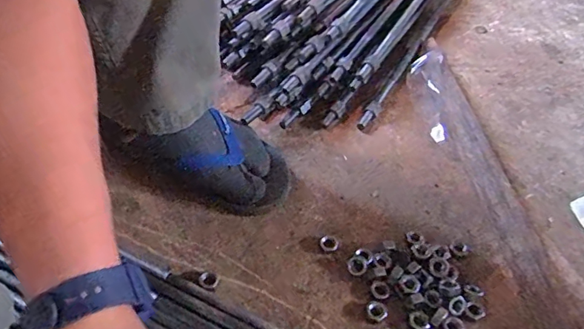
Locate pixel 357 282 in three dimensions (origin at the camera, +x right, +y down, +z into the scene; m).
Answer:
(0.066, 0.119, 0.468)

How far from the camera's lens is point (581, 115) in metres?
0.648

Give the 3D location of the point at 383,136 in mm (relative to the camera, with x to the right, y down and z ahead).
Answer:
(121, -37, 613)

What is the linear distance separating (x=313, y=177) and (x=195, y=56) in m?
0.209

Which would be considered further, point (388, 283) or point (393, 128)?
point (393, 128)

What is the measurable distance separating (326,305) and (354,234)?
0.299ft

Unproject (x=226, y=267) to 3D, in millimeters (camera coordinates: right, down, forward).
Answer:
(-68, 107, 481)

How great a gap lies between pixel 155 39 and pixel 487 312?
40.7 centimetres

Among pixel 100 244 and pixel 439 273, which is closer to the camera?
pixel 100 244

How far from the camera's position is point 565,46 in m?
0.751

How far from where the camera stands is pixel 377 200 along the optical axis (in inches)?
21.38

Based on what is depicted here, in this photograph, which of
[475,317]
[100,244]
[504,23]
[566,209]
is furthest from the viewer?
[504,23]

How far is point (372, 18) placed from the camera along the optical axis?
69.0 cm

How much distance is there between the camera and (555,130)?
624mm

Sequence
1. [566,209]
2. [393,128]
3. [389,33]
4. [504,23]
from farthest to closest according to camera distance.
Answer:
[504,23], [389,33], [393,128], [566,209]

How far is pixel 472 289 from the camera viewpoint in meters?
0.455

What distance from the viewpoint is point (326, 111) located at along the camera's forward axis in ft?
2.026

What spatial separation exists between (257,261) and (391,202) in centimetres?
17.1

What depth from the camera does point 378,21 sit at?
0.700 meters

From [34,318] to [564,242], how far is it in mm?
514

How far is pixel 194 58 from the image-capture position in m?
0.434

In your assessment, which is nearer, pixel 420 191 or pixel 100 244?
pixel 100 244

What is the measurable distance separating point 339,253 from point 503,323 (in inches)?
6.76
